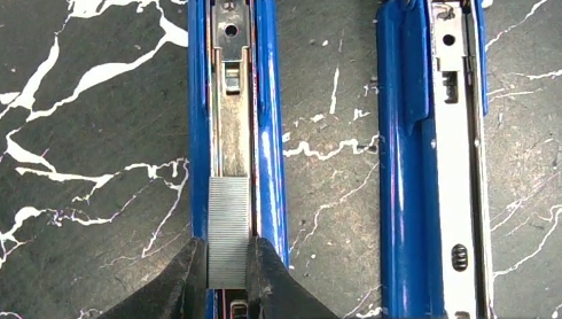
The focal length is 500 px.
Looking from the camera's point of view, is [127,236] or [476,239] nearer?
[476,239]

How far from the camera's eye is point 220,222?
0.150 m

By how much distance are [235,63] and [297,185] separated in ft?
0.171

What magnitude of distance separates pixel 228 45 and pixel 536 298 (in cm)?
14.7

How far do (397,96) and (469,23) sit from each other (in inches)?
1.29

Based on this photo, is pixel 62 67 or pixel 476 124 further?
pixel 62 67

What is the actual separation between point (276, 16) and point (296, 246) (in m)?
0.087

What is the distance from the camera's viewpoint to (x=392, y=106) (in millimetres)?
184

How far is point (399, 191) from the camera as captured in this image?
178 mm

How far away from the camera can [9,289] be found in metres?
0.181

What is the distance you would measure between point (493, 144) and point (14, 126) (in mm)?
182

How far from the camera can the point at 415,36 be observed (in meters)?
0.171

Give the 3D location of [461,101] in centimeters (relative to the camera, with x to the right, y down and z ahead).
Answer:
(5.9, -1.9, 16.7)

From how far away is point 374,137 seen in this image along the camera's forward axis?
7.51 inches

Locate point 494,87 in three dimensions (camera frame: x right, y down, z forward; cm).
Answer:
(8.0, -2.7, 19.4)

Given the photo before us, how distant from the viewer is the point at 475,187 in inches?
6.47

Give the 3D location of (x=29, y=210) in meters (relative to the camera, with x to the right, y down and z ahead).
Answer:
(-0.096, 0.019, 0.183)

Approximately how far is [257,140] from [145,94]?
0.052m

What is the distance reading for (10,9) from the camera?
0.187 metres

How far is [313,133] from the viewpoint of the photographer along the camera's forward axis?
190mm

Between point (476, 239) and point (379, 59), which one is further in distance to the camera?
point (379, 59)
